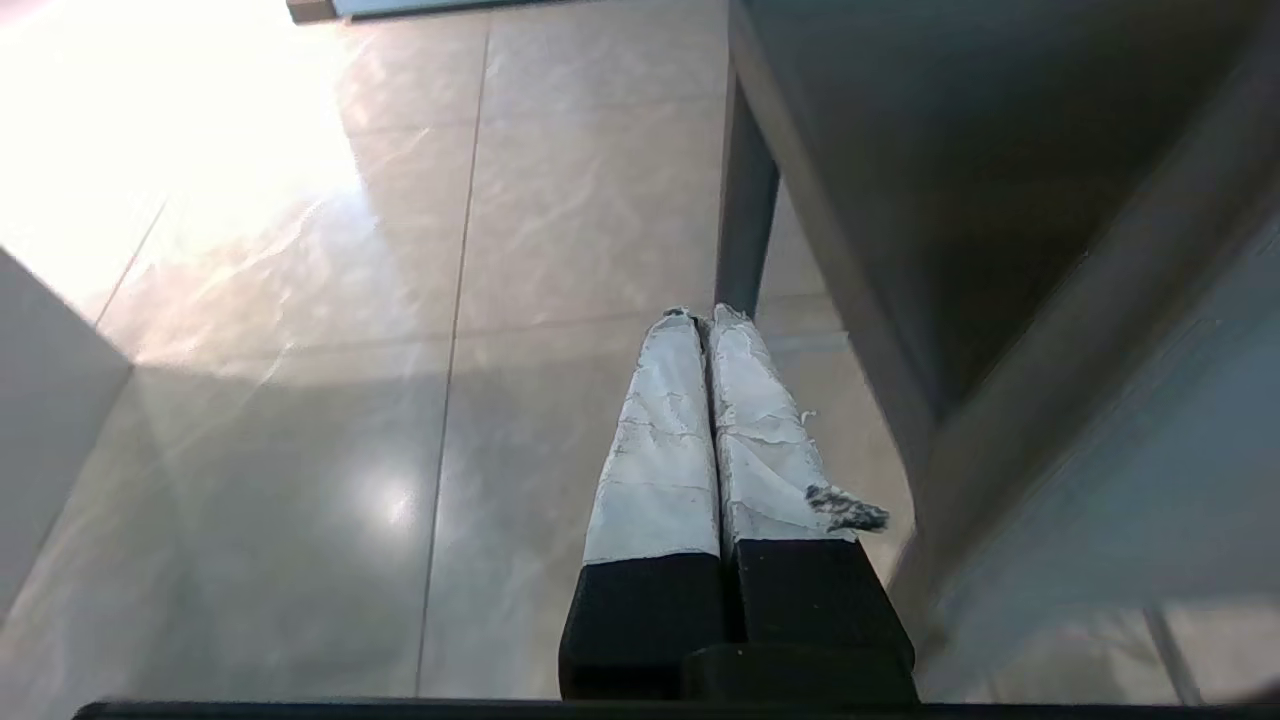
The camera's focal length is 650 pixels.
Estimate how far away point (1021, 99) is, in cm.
35.3
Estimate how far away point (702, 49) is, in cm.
159.7
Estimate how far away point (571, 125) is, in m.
1.416
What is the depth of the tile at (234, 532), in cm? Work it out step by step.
Actual size ≈ 50.6 cm
Endpoints: (46, 546), (430, 518)
Size in the image = √((430 - 46)² + (546 - 518)²) = 385 px
Distance = focal length × actual size / size in the image = 650 × 50.6 / 385 = 85.4 cm
